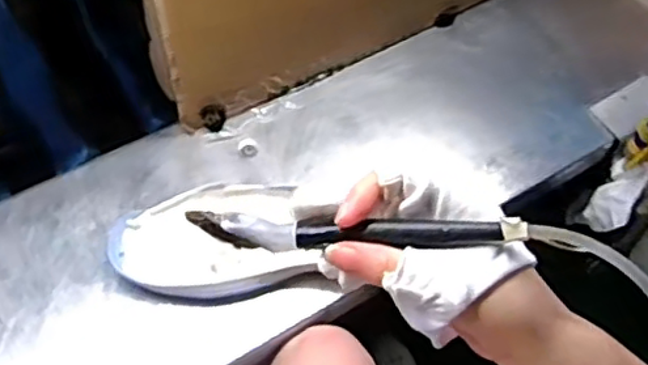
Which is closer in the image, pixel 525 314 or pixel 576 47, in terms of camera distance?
pixel 525 314

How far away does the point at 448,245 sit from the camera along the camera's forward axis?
360mm

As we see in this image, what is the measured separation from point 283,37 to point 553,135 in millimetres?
297

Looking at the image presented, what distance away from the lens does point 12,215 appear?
0.674 meters

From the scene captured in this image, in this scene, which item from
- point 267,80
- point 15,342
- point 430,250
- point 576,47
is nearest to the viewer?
point 430,250

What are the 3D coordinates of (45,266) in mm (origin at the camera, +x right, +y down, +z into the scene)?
(-242, 73, 651)

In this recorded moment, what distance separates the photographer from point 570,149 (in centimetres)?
76.6

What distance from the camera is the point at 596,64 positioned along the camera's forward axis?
0.841 m

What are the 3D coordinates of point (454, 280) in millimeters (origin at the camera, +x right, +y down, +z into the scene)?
(61, 46, 350)

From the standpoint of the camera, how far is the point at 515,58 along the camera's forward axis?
32.29 inches

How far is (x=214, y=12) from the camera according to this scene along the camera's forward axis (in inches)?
24.80

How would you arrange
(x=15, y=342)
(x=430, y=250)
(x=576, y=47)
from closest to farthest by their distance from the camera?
1. (x=430, y=250)
2. (x=15, y=342)
3. (x=576, y=47)

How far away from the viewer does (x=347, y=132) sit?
0.757m

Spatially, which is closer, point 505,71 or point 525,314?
point 525,314

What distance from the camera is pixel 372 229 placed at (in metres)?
0.366

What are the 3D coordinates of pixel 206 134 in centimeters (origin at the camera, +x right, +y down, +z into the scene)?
(-11.6, -4.8, 73.5)

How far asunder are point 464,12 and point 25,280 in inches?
21.30

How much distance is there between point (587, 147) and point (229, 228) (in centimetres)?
51.2

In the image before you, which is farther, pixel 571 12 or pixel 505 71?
pixel 571 12

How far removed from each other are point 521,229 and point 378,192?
0.070m

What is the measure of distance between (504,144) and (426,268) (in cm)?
43.6

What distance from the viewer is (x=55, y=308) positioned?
0.635 m

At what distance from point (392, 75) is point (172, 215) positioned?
28.4 cm
